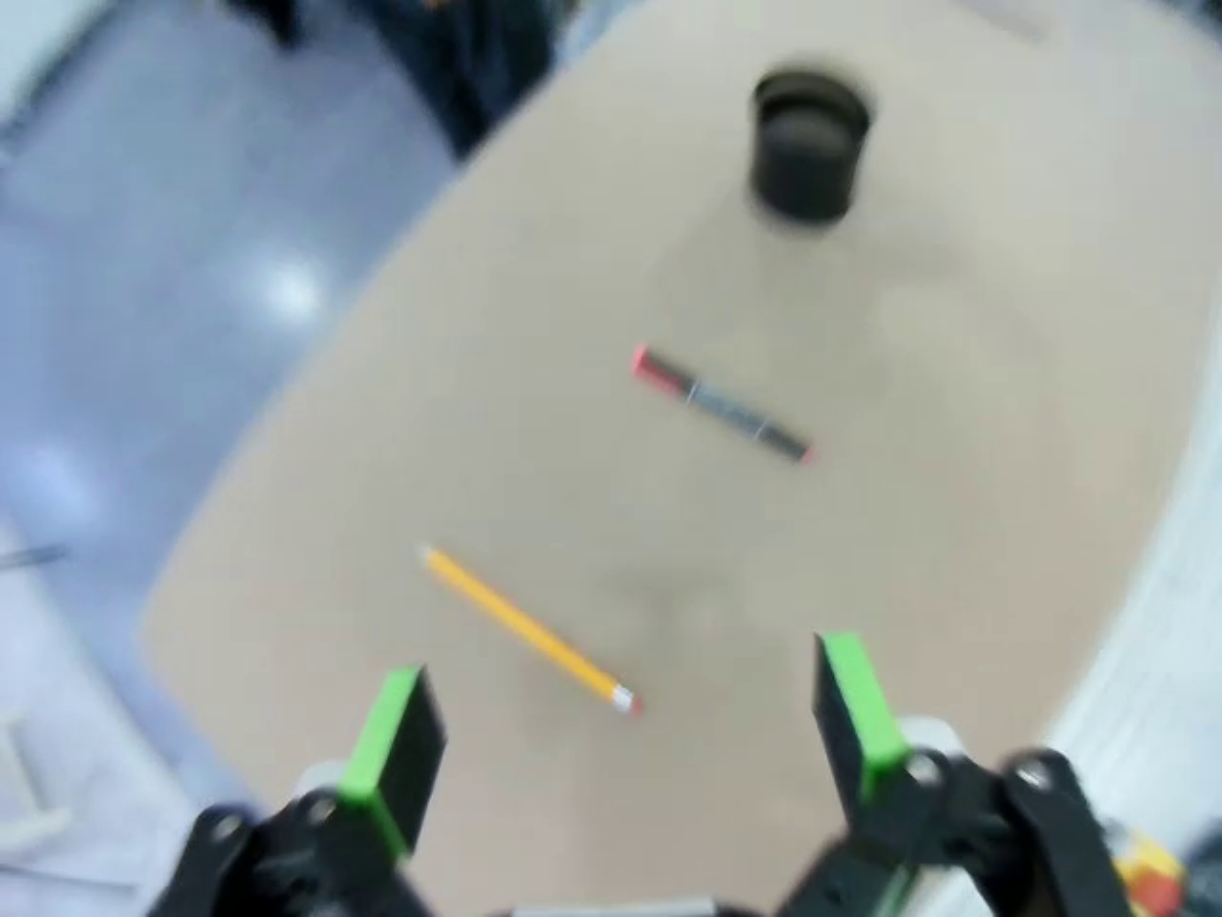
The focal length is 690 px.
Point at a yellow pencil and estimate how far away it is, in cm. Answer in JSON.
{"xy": [499, 606], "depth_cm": 44.9}
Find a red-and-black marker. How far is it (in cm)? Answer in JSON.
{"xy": [652, 367], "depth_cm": 46.5}
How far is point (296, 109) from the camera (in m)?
1.823
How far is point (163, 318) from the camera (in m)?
1.736
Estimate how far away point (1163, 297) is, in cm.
42.7
